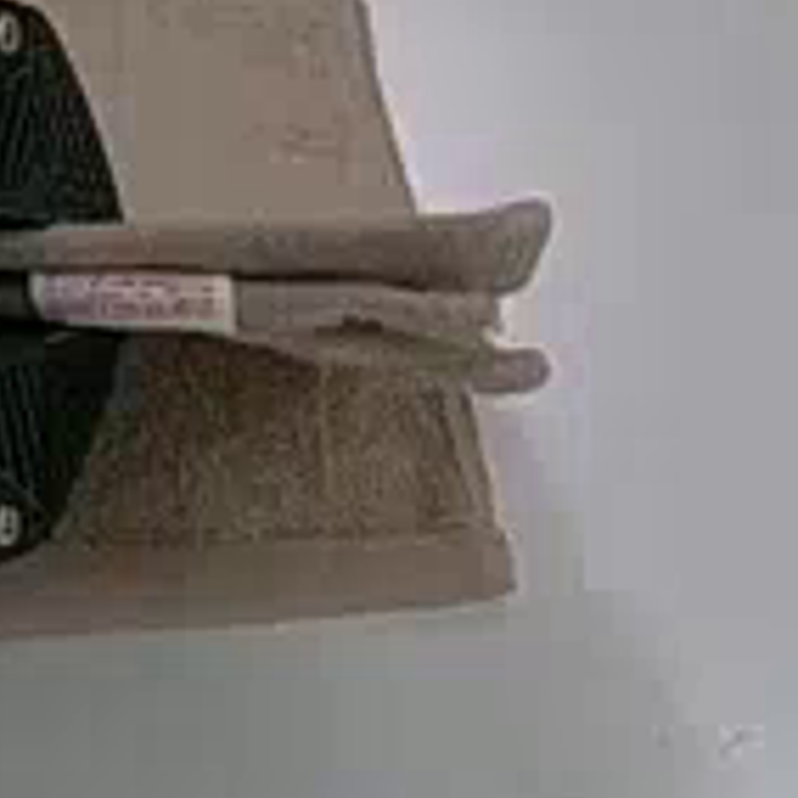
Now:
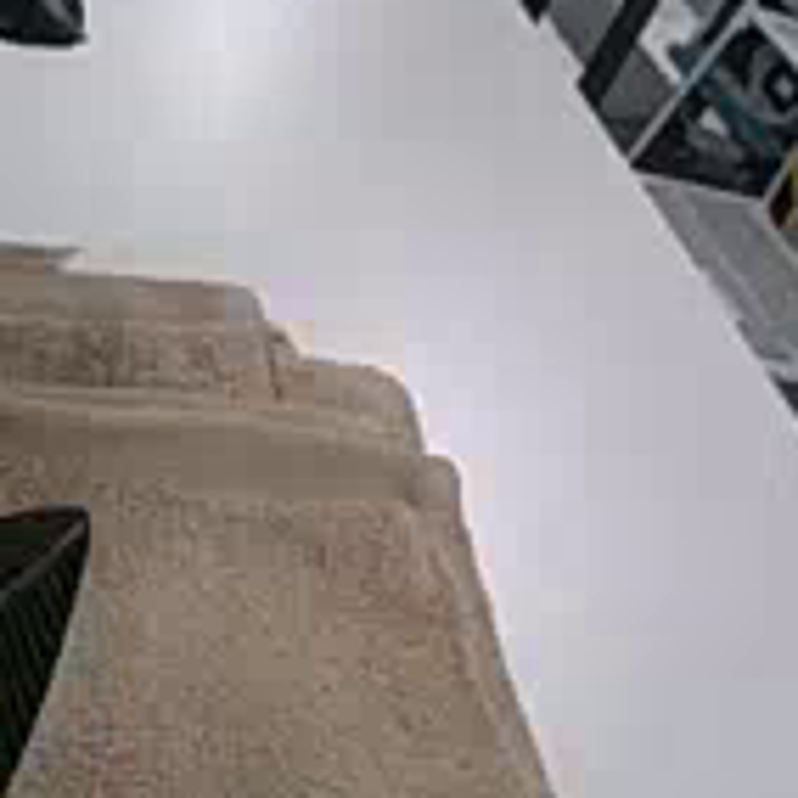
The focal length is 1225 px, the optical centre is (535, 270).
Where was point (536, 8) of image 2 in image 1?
out of view
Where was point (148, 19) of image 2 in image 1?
out of view
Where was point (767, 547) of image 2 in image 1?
out of view
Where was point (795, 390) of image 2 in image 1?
out of view
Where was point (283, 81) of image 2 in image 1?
out of view
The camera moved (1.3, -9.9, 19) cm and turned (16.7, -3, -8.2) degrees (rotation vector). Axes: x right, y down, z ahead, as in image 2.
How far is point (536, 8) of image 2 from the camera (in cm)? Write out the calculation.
In image 1: out of view, so can't triangulate
Depth ≈ 262.4 cm
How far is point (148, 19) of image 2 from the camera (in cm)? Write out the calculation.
In image 1: out of view, so can't triangulate
Depth ≈ 45.7 cm
